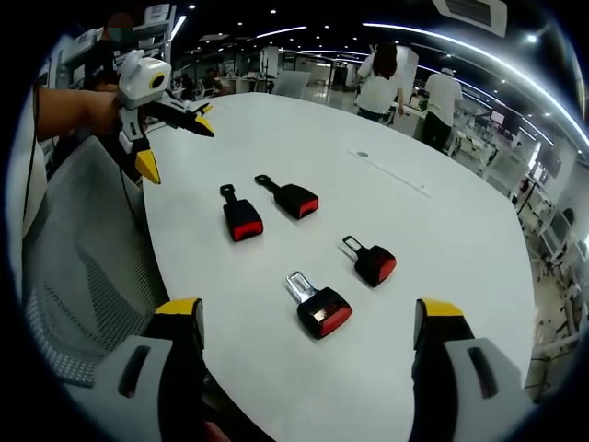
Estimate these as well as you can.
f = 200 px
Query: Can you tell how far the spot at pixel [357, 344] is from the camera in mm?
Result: 191
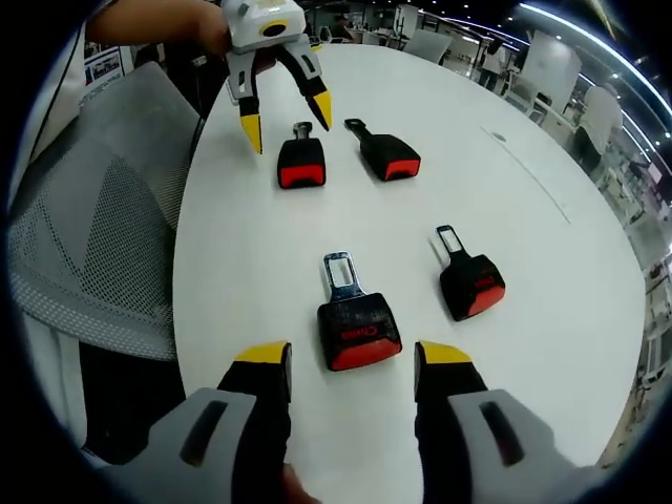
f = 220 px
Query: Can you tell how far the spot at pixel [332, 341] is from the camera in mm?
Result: 129
